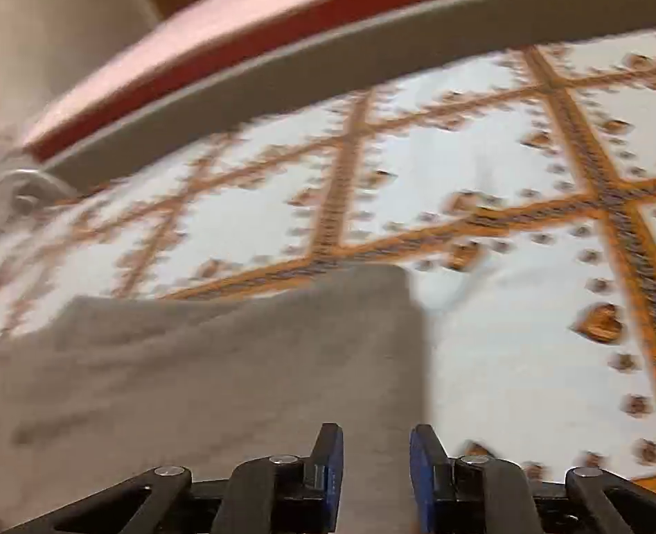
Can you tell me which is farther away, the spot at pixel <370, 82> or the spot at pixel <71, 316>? the spot at pixel <370, 82>
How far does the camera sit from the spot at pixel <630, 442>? about 17.8 cm
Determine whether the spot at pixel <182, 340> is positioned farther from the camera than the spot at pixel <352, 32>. no
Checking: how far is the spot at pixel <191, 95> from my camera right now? about 118.0 cm
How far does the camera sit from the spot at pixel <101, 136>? about 128.9 cm
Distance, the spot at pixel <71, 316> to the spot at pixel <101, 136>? about 105.1 cm
